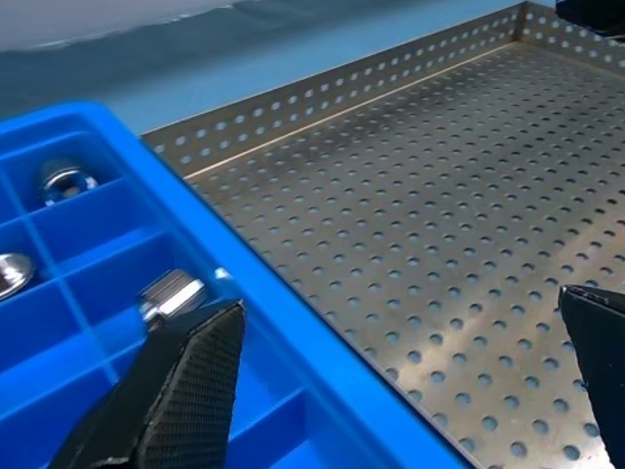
Prompt: For the log: distance between the spot at pixel <438, 142> and the spot at pixel <265, 328>?
1) 557 mm 2) 121 mm 3) 260 mm 4) 1194 mm
Response: 3

Prompt: What's the camera's distance to the spot at pixel <442, 41>?
1) 280 mm 2) 468 mm 3) 100 mm 4) 168 mm
Response: 2

Prompt: Is the camera more than 100 mm away from the spot at pixel <325, 286>?
1) No 2) Yes
Response: 2

Prompt: At what distance from the camera does the spot at pixel <113, 38> appear?
1) 252 mm 2) 1162 mm 3) 2492 mm 4) 541 mm
Response: 4

Prompt: the depth at the spot at pixel <438, 142>?
1) 396 mm 2) 704 mm
Response: 1

Prompt: Which one is closer up, the spot at pixel <330, 368> or the spot at pixel <5, 250>?
1) the spot at pixel <330, 368> 2) the spot at pixel <5, 250>
Response: 1

